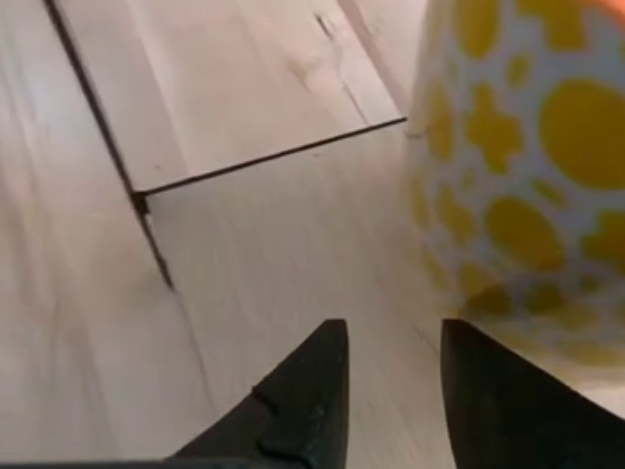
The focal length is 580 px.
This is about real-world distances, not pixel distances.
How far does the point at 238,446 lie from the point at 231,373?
123 millimetres

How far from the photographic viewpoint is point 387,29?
0.258 meters

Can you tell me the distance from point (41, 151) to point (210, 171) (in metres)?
0.062

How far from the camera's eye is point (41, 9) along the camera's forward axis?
25.1 cm

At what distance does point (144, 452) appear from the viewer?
170 millimetres

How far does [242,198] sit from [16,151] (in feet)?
0.276

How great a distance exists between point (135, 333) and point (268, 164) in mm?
78

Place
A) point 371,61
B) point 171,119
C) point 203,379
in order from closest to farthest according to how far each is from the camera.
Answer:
point 203,379, point 171,119, point 371,61

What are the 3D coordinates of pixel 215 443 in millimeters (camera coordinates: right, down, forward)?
(-10, 23, 63)

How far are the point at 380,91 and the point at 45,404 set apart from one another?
0.550 ft

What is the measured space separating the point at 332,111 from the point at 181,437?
13.5 cm

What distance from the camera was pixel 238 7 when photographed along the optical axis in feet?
0.848

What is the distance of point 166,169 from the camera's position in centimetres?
21.7

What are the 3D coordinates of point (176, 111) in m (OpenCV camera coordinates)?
(-0.053, -0.048, 0.230)

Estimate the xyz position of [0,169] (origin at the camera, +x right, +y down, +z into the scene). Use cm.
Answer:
(-11.1, -2.3, 21.3)

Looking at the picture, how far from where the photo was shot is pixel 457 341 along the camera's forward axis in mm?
94

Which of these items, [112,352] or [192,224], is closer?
[112,352]

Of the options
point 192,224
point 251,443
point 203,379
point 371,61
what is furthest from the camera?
point 371,61

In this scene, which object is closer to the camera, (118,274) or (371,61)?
(118,274)

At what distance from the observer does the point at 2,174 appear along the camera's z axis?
0.212 m

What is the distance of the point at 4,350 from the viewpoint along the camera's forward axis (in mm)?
182

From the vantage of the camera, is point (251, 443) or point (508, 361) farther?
point (508, 361)

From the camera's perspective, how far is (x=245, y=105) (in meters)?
0.233
